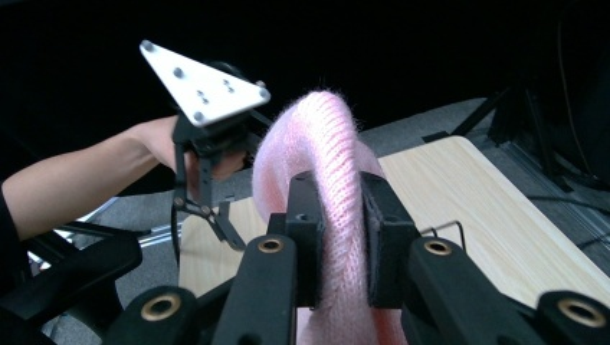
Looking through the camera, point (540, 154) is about 1304 millimetres away.
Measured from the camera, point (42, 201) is 386 millimetres away.
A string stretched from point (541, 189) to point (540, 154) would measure 147 millimetres.
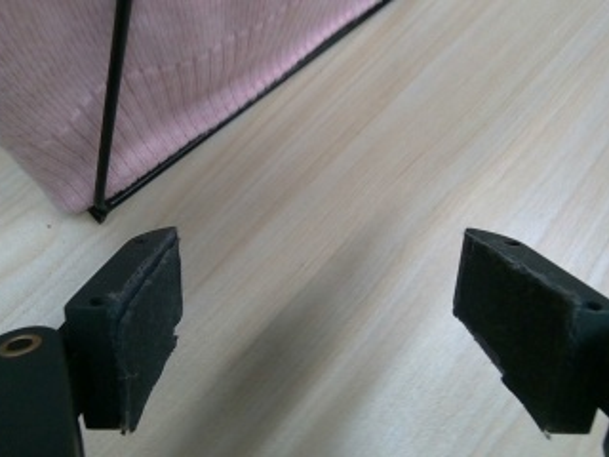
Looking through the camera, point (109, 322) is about 65 millimetres away.
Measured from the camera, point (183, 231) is 153 millimetres away.
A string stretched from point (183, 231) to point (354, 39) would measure 119 millimetres.
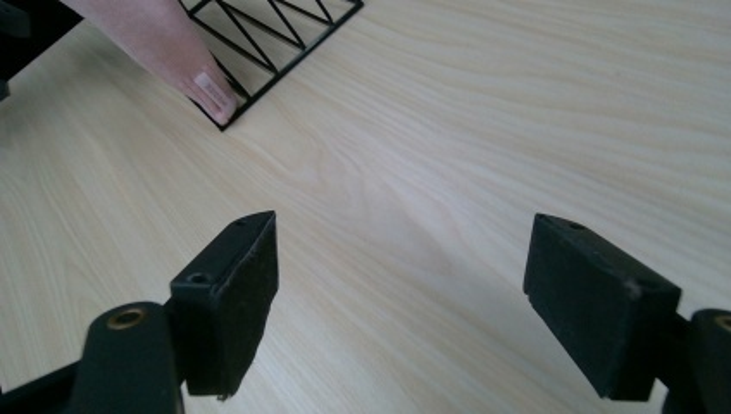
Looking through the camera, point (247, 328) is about 78 millimetres away.
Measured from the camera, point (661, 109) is 197 millimetres away.
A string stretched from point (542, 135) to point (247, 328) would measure 194 millimetres.
